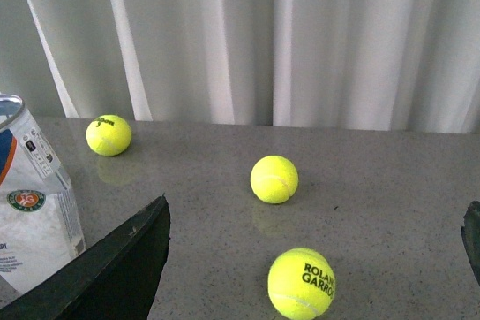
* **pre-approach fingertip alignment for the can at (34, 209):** 0.227 metres left; 0.145 metres down
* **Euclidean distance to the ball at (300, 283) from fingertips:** 0.264 metres
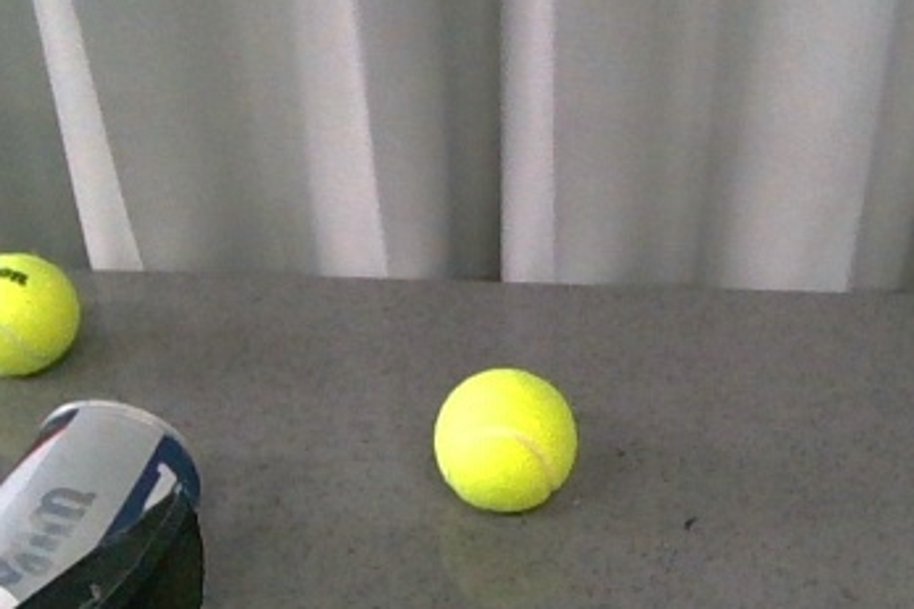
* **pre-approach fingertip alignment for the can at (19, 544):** 0.191 metres left; 0.190 metres down
